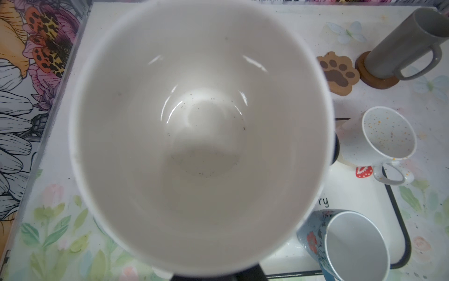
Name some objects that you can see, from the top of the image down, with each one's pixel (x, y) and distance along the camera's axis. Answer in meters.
1. paw-shaped coaster: [340, 73], 0.413 m
2. round wooden coaster: [373, 81], 0.404 m
3. white speckled mug: [381, 136], 0.307 m
4. white rectangular tray: [374, 199], 0.318 m
5. blue floral mug: [346, 245], 0.241 m

